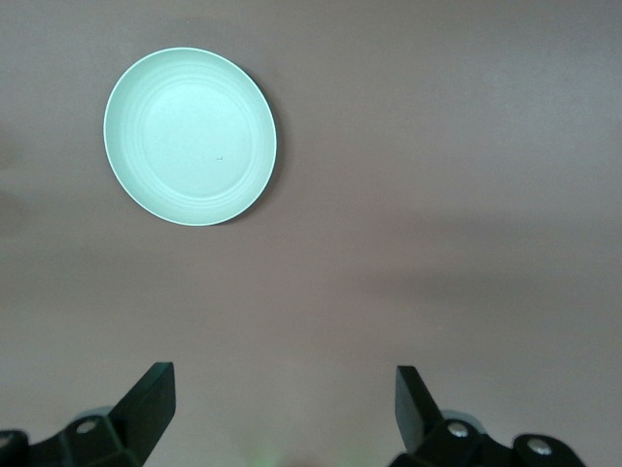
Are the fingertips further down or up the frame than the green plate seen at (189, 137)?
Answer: The fingertips are further down in the frame.
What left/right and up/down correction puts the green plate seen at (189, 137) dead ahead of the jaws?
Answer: Correction is 0.153 m to the left and 0.150 m up.
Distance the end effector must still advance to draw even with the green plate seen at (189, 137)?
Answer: 0.363 m forward.
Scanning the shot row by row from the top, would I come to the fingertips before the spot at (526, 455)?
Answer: Yes.
